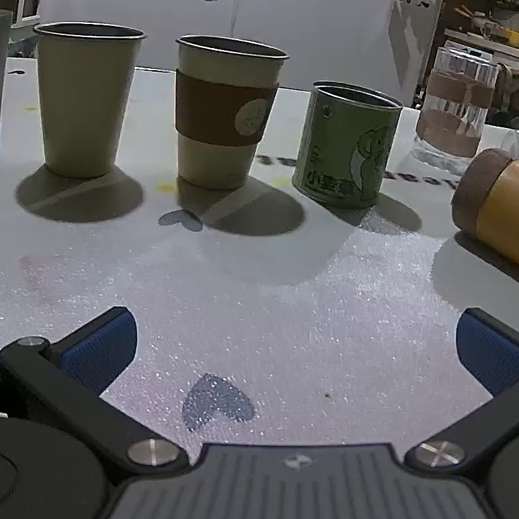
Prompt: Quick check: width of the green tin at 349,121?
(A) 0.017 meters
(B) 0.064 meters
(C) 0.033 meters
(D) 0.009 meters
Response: (B)

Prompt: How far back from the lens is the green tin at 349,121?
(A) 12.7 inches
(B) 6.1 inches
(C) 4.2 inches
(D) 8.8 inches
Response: (A)

